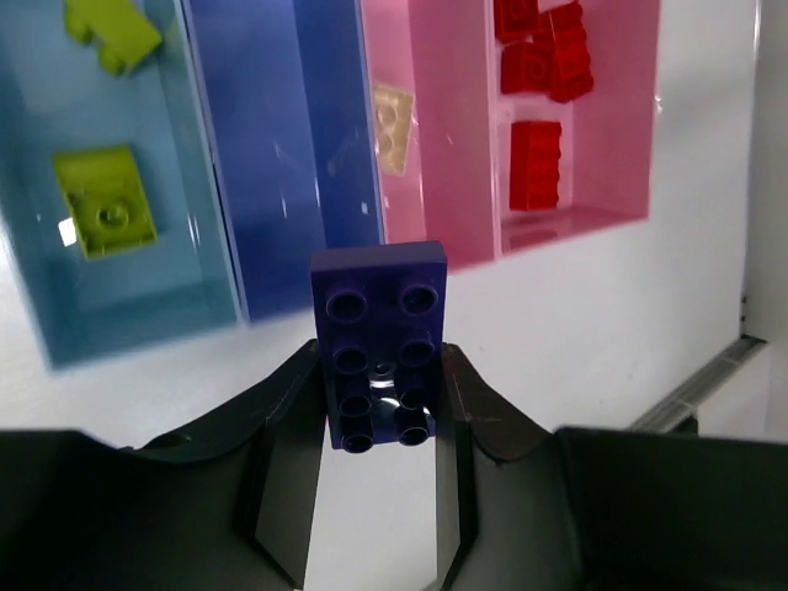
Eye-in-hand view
Distance (the pink bin at [434, 49], the purple-blue lego at [378, 294]) (cm): 22.6
the purple-blue lego at [378, 294]_width (cm): 3.1
camera proximity the purple-blue lego at [378, 294] vs the pink bin at [434, 49]: purple-blue lego
